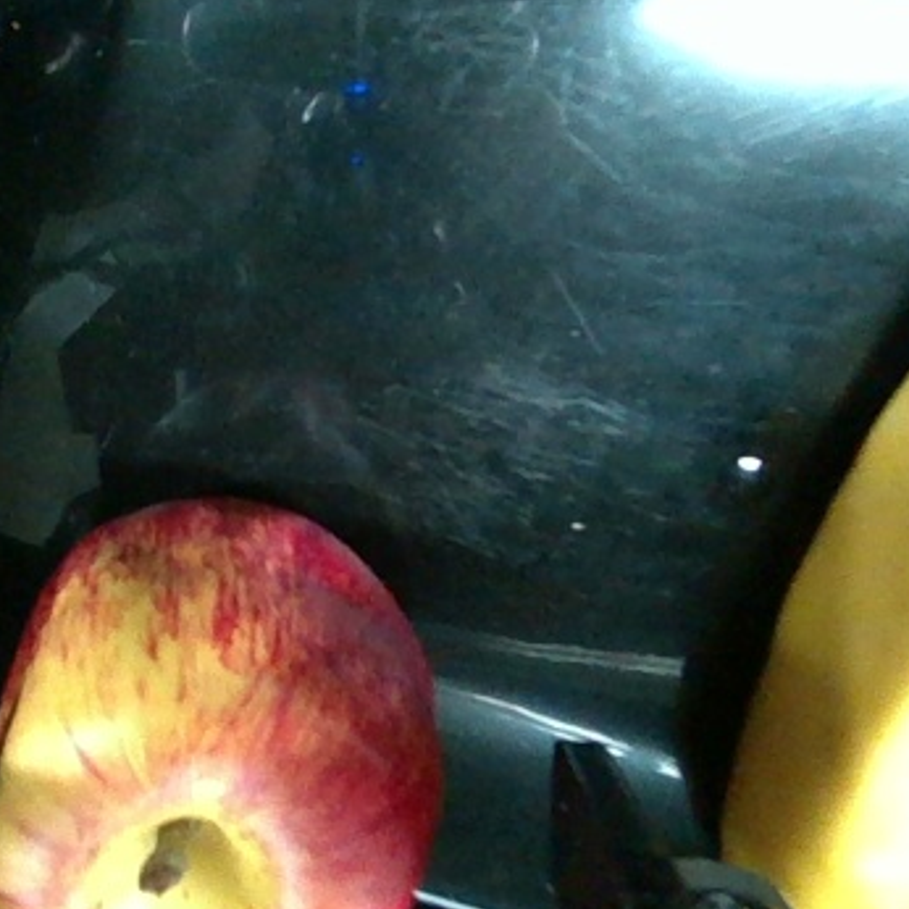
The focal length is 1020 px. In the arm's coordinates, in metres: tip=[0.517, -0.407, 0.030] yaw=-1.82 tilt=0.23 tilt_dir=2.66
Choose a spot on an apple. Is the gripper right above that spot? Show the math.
Apple: at (198, 847)
Where the gripper would land: (251, 795)
Offset right in the picture ~ -0.003 m
Offset up in the picture ~ 0.017 m, after correcting for the viewing angle (in raw pixels, the point is below the landing spot)
Picture right, in the arm's axes = (cos(yaw), sin(yaw)) = (cos(-1.82), sin(-1.82)) = (-0.247, -0.969)
Picture up, in the arm's axes = (-sin(yaw), cos(yaw)) = (0.969, -0.247)
Move = offset right * picture right + offset up * picture up = -0.003 * (-0.247, -0.969) + 0.017 * (0.969, -0.247) = (0.017, -0.001) m
Goal = tip + move = (0.517, -0.407) + (0.017, -0.001) = (0.534, -0.408) m
Distance to move = sqrt(0.017**2 + (-0.001)**2) = 0.017 m
Lined up (within 0.02 m)? 0.017 < 0.02, so yes
